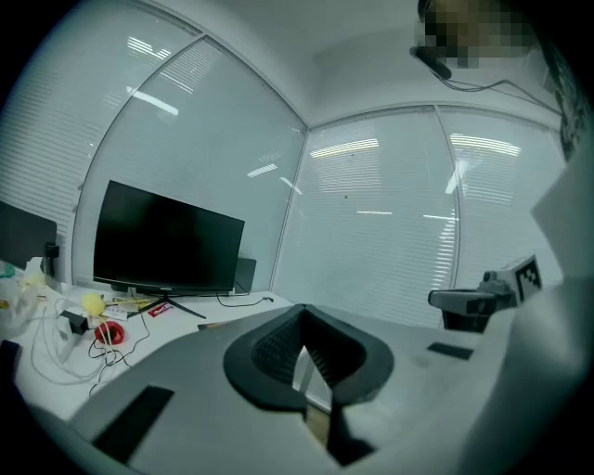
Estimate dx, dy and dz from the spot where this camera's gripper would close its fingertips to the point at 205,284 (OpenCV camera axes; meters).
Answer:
(-0.435, 0.164, 0.447)

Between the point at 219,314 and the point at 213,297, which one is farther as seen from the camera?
the point at 213,297

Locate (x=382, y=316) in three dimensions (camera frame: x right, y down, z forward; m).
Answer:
(0.455, 0.432, 0.630)

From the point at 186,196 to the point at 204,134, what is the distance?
372 millimetres

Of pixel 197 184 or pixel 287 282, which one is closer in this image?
pixel 197 184

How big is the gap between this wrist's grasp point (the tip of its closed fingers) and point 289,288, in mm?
989

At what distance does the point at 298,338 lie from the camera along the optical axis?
0.094m

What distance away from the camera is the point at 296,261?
3.424ft

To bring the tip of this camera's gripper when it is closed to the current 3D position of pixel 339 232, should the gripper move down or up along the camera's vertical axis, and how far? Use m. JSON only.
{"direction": "up", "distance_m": 0.084}

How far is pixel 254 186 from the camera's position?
2.999ft

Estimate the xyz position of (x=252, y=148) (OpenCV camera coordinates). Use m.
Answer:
(-0.314, -0.610, 0.847)

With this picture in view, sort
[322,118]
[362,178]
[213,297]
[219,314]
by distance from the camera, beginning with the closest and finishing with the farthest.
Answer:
[219,314] < [213,297] < [362,178] < [322,118]

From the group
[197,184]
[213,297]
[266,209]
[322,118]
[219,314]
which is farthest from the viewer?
[322,118]

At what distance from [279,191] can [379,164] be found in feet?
2.475

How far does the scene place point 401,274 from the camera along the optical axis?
0.624 meters

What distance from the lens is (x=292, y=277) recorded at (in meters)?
1.033

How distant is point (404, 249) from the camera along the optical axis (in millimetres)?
639

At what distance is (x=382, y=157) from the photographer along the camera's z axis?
0.778 metres

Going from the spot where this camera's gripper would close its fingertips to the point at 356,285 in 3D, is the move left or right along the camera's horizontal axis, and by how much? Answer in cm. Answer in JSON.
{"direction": "right", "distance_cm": 32.9}

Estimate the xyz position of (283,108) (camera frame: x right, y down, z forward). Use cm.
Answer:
(-13.3, -114.9, 97.9)

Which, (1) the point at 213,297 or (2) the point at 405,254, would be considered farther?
(1) the point at 213,297

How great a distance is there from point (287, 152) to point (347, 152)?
19.75 inches

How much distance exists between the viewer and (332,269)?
86.0 centimetres

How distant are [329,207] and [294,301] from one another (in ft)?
2.380

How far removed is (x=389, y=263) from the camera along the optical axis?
67.3 centimetres

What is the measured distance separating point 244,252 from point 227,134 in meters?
0.774

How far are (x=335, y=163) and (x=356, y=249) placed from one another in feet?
2.203
